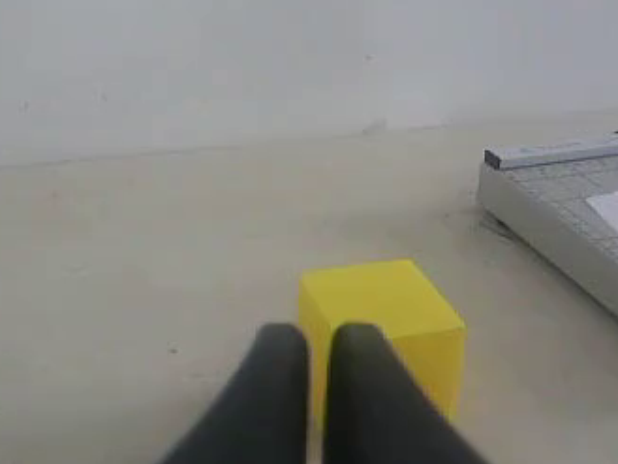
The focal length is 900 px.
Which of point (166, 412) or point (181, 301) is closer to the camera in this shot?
point (166, 412)

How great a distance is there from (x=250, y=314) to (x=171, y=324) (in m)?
0.045

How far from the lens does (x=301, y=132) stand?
0.735 m

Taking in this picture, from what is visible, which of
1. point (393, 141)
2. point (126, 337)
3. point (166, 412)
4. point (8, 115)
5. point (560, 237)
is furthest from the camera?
point (393, 141)

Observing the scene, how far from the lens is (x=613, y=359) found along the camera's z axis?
498 millimetres

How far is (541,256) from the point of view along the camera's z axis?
0.583 metres

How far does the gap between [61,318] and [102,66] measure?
0.217 m

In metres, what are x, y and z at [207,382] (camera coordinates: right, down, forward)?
(-0.052, 0.076, 0.468)

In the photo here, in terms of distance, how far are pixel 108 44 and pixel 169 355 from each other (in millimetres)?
264

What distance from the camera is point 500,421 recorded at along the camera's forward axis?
17.79 inches

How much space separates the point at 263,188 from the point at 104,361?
0.221m

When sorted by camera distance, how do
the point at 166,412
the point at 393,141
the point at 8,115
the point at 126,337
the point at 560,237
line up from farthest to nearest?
the point at 393,141 > the point at 8,115 > the point at 560,237 > the point at 126,337 > the point at 166,412

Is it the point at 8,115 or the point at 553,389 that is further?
the point at 8,115

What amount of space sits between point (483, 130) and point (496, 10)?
0.103m

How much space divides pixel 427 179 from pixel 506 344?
0.207m

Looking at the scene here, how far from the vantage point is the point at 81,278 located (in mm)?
546

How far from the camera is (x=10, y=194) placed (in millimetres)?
635

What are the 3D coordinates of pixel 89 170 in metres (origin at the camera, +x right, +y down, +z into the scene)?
(-0.163, -0.046, 0.673)

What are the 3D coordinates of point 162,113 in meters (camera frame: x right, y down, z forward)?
(-0.111, -0.090, 0.684)

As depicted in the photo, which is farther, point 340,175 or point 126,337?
point 340,175

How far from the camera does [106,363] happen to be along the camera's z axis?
477 mm

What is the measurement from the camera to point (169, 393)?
0.460m

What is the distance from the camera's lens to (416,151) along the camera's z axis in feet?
2.397
